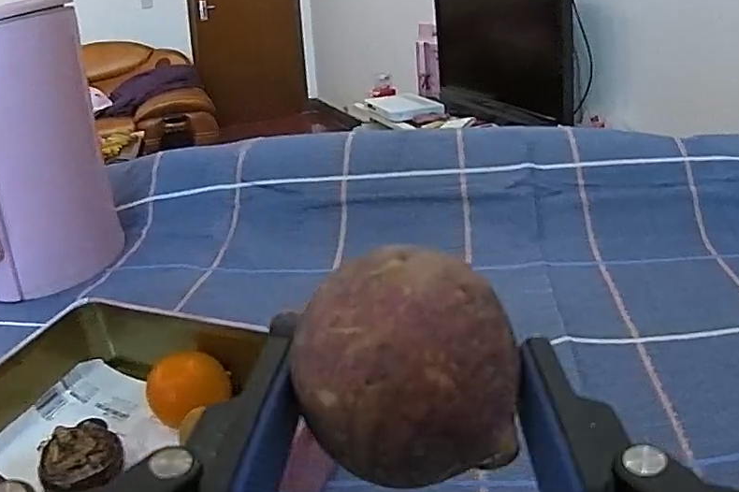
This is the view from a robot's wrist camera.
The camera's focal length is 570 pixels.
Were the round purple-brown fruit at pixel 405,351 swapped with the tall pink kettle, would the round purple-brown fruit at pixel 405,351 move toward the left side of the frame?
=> Yes.
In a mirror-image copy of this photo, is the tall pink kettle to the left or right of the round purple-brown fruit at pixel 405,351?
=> Right.
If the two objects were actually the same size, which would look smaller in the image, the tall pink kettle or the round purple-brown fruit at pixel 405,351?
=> The tall pink kettle.
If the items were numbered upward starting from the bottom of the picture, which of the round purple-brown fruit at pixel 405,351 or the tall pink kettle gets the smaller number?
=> The round purple-brown fruit.
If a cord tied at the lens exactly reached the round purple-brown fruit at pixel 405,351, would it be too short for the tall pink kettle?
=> Yes.
